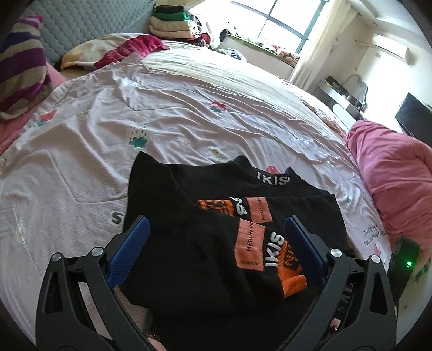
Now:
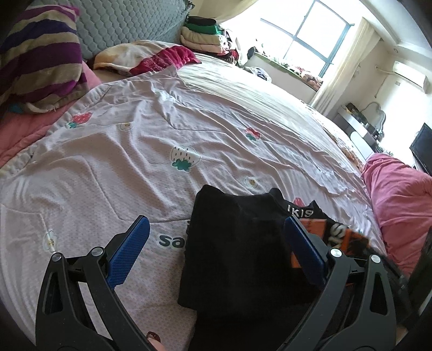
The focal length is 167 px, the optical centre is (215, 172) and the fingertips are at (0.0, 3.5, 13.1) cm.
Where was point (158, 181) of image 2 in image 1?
[113, 161]
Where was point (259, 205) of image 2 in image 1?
[221, 174]
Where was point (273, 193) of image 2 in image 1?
[238, 160]
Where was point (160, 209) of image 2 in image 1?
[114, 187]
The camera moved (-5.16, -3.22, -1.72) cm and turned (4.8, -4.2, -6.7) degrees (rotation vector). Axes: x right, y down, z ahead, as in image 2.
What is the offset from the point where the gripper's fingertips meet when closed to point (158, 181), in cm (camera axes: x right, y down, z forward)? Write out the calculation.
Same point in image 1: (113, 161)
Lens distortion: too large to triangulate
Estimated depth ≈ 26.8 cm
Right of the camera ≈ -9.7 cm
Down from the camera ≈ 1.6 cm
Offset = (right, down, depth) − fingertips = (-9.7, 1.6, 26.8) − (0.0, 3.5, 13.1) = (-9.7, -1.9, 13.7) cm
Between the fingers? no
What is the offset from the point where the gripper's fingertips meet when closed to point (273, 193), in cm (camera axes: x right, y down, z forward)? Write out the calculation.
Same point in image 1: (238, 160)
Lens distortion: too large to triangulate
Estimated depth ≈ 32.3 cm
Right of the camera ≈ 11.7 cm
Down from the camera ≈ 4.3 cm
Offset = (right, down, depth) − fingertips = (11.7, 4.3, 32.3) − (0.0, 3.5, 13.1) = (11.7, 0.8, 19.2) cm
Between the fingers? no
